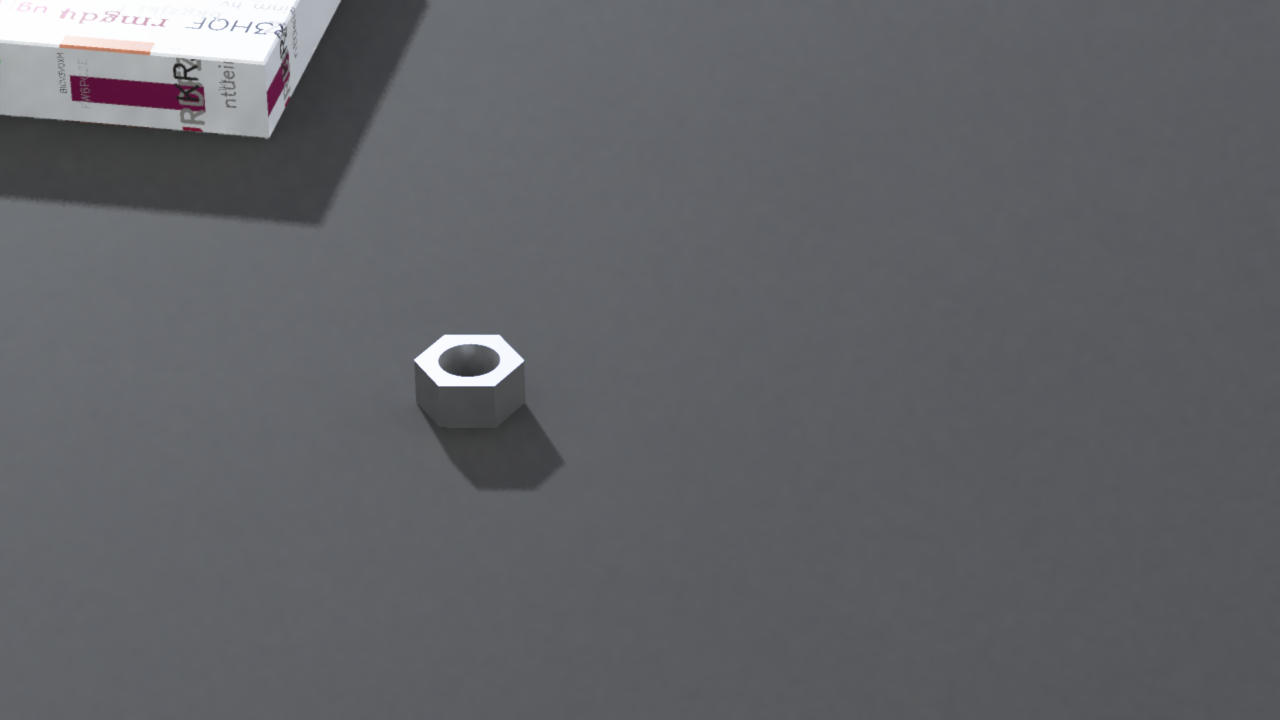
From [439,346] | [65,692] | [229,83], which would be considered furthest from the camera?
[229,83]

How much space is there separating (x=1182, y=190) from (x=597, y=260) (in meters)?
0.173

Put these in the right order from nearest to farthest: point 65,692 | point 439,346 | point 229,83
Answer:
point 65,692 → point 439,346 → point 229,83

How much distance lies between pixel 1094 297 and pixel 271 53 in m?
0.257

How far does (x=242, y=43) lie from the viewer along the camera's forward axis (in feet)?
4.569

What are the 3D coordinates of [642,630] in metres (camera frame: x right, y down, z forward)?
(0.001, 0.068, 1.184)

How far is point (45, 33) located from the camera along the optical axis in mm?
1399

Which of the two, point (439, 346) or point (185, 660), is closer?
point (185, 660)

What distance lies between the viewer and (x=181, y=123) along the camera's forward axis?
139.9 centimetres

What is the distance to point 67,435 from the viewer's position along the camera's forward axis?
126.2 cm

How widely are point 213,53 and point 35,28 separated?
0.186ft

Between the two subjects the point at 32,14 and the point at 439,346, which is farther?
the point at 32,14

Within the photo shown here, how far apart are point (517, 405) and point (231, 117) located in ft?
0.572

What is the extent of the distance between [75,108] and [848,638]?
13.61 inches

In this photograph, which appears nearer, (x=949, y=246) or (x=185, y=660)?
(x=185, y=660)

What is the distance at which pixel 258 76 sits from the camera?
54.55 inches

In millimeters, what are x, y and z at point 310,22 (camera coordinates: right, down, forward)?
(-100, -103, 1433)

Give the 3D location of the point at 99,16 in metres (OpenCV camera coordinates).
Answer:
(-0.161, -0.103, 1.408)

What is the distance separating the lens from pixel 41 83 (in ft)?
4.597

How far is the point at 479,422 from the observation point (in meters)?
1.262

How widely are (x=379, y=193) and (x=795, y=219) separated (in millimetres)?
122

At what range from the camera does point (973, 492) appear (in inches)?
48.61

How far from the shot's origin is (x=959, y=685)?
1.163 metres
